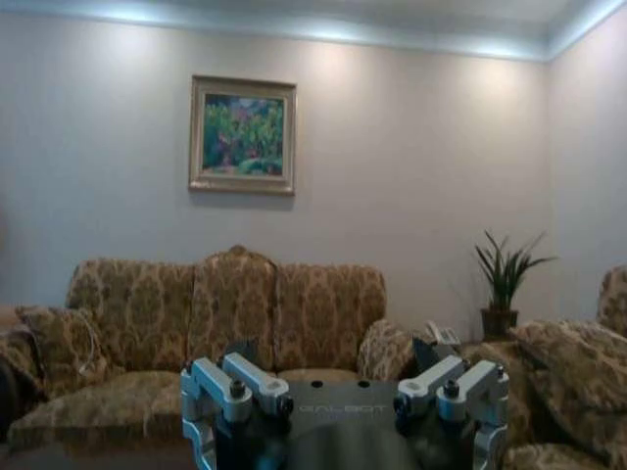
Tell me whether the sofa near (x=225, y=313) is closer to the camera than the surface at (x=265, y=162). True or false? true
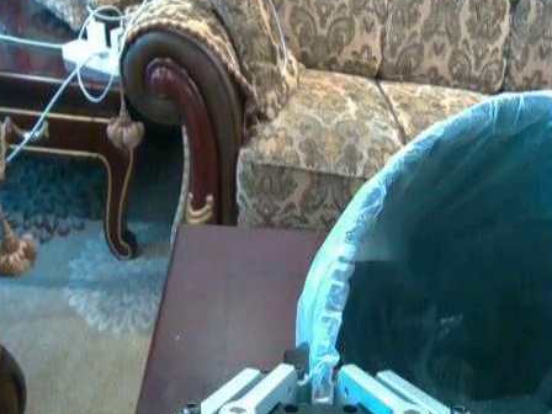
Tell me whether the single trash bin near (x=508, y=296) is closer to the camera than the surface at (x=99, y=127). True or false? true
